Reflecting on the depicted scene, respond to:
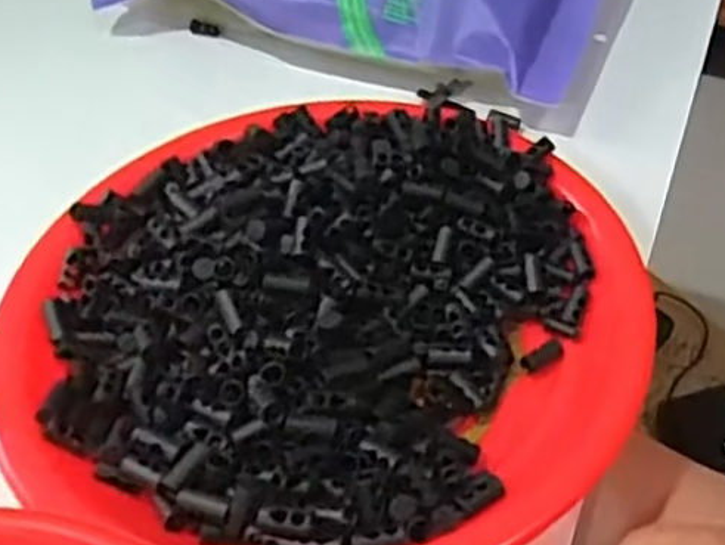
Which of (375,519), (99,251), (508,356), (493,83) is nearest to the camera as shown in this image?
(375,519)

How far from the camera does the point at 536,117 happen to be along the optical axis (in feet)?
1.677

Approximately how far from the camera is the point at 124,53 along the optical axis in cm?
60.1

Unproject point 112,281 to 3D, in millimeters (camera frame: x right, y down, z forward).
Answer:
(-100, 2, 426)

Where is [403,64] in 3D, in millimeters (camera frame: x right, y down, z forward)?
(24, -118, 526)

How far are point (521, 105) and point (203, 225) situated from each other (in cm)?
19.1

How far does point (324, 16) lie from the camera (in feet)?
1.747

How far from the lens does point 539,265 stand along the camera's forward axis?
42.4cm

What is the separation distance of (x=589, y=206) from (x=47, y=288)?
0.235 meters

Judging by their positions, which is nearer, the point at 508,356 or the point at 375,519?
the point at 375,519

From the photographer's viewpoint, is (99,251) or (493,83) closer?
(99,251)

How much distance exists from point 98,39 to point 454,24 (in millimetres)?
220

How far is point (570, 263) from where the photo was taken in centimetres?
42.1

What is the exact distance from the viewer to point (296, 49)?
0.553 metres

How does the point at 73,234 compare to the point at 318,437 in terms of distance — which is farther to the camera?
the point at 73,234

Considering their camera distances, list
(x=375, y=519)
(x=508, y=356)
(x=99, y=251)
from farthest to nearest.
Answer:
(x=99, y=251) → (x=508, y=356) → (x=375, y=519)

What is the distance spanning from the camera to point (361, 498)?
0.343 metres

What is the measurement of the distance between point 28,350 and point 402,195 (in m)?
0.159

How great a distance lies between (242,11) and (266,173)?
146mm

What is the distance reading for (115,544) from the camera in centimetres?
33.8

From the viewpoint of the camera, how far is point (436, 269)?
0.418 metres

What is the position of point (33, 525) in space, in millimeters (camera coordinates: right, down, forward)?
(-102, 80, 344)

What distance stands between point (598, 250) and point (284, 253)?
0.140 meters
